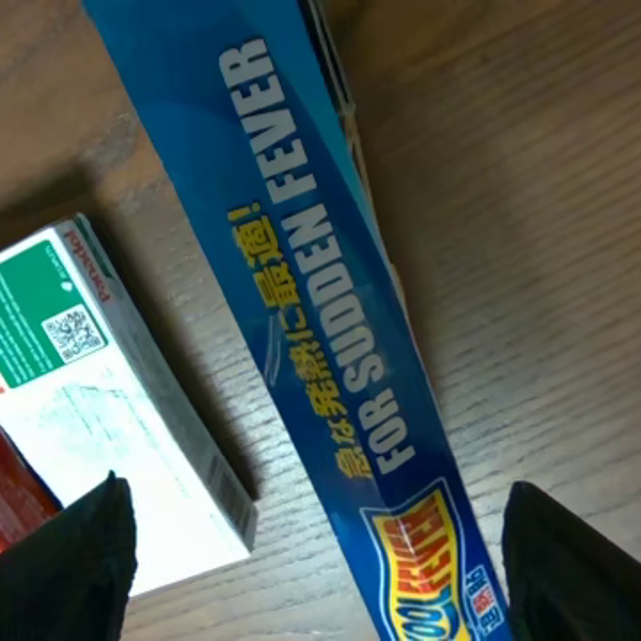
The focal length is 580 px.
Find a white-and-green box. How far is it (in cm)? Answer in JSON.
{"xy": [32, 319], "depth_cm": 16.2}
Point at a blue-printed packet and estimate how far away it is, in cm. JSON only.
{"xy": [227, 61], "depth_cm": 6.5}
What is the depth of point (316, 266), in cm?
7.2
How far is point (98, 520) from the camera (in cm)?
8.0
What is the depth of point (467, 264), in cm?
17.9
